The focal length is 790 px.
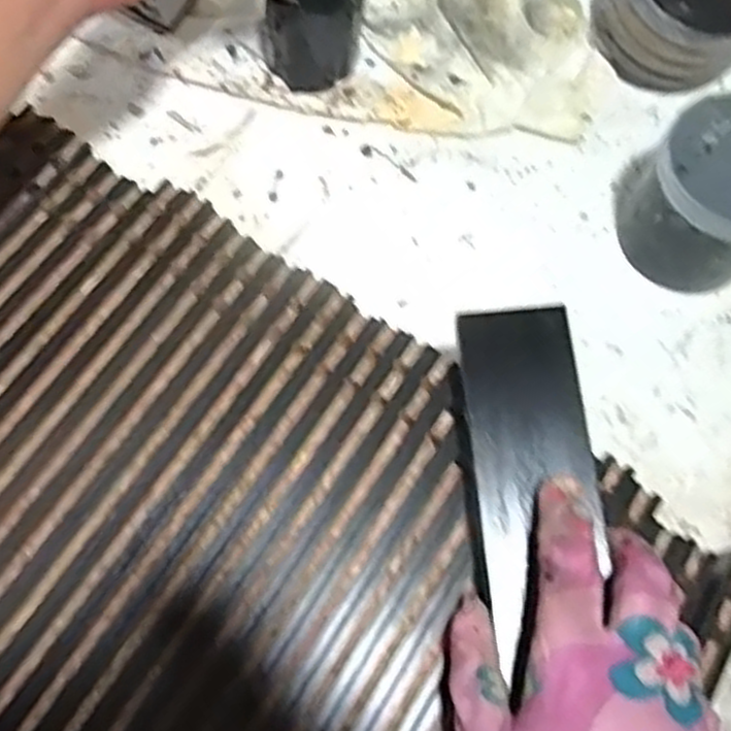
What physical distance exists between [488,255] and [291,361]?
0.491ft

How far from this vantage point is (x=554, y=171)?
48.5 cm

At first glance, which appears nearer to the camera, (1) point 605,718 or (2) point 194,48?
(1) point 605,718

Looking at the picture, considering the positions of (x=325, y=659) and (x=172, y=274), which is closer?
(x=325, y=659)

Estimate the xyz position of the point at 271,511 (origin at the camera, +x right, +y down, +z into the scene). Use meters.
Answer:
(-0.042, 0.065, 0.356)

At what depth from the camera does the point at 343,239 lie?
460mm

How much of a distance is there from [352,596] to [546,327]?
146 millimetres

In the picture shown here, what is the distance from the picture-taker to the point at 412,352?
1.266 feet

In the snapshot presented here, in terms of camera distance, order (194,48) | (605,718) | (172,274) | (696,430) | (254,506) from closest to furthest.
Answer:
1. (605,718)
2. (254,506)
3. (172,274)
4. (696,430)
5. (194,48)

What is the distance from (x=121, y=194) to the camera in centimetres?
40.5

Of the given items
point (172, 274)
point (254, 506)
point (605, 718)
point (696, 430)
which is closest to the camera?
point (605, 718)

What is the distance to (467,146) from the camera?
485mm

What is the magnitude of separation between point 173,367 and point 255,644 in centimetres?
13.1

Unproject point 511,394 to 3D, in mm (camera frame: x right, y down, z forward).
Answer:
(66, 13, 363)

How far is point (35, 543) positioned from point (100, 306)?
0.377ft

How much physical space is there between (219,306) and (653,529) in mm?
225

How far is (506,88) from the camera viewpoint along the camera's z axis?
487 mm

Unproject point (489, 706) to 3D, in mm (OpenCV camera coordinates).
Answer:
(45, 124, 299)

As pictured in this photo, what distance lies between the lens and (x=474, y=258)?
462 millimetres

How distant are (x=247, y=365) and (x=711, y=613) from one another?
0.230 meters

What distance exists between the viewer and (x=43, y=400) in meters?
0.364

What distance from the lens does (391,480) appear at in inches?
14.42

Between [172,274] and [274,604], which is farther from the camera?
[172,274]
